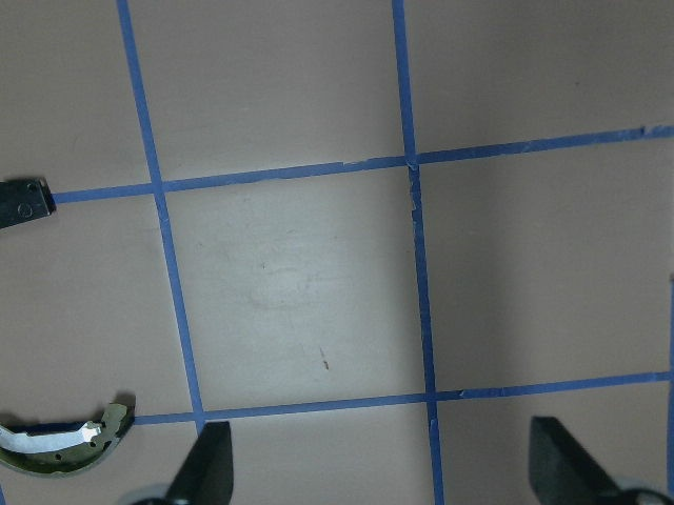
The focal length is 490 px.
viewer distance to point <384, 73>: 0.432 m
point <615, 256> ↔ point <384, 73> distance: 0.275 m
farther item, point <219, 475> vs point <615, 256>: Point <615, 256>
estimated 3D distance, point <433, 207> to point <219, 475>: 0.360 m
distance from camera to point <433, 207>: 0.456 m
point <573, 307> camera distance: 0.471 m
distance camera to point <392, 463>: 0.513 m
